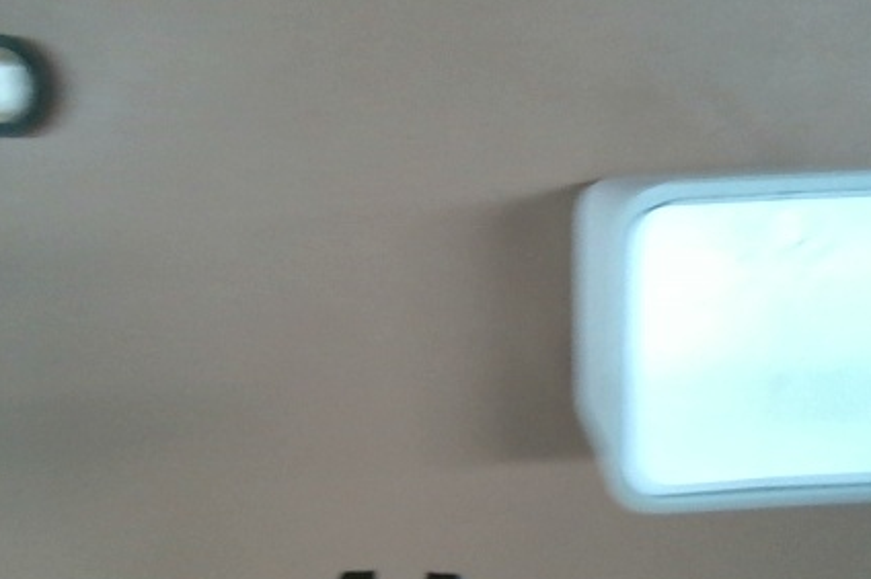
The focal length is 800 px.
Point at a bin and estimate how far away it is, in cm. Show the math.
Location: (779, 343)
Edges: (765, 177), (775, 503)
Apparent size = √((775 − 765)² + (503 − 177)²) = 326 px
Real size ≈ 14.4 cm
Depth = focal length × real size / apparent size = 800 × 14.4 / 326 = 35.3 cm
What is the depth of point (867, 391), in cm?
34.4
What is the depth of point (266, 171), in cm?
43.3
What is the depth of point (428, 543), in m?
0.498
